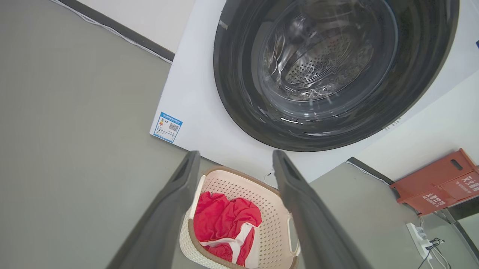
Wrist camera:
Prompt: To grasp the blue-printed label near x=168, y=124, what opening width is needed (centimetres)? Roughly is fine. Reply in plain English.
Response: The real width of the blue-printed label near x=168, y=124 is roughly 7 centimetres.

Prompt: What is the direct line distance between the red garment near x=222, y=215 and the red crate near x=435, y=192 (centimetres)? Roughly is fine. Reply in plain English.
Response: A string stretched from the red garment near x=222, y=215 to the red crate near x=435, y=192 would measure 137 centimetres.

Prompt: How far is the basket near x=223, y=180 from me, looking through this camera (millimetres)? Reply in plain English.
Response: From the lens, the basket near x=223, y=180 is about 542 millimetres away.

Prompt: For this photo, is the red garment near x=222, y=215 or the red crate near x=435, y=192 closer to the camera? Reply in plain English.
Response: Between the red garment near x=222, y=215 and the red crate near x=435, y=192, the lens is nearest to the red garment.

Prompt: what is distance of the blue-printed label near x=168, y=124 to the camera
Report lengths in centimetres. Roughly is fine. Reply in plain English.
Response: From where the picture was taken, the blue-printed label near x=168, y=124 is about 57 centimetres away.

